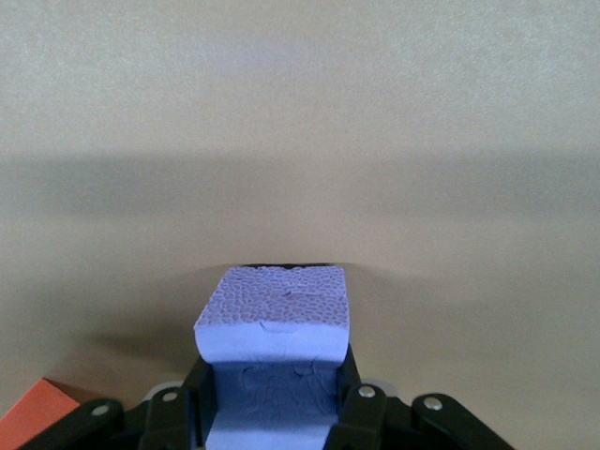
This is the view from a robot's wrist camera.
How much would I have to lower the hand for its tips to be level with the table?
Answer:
The drop is 1.5 inches.
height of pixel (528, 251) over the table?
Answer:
It's 0.0 inches up.
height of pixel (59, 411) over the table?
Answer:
It's 0.6 inches up.
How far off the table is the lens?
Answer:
The camera is at 6.9 inches.
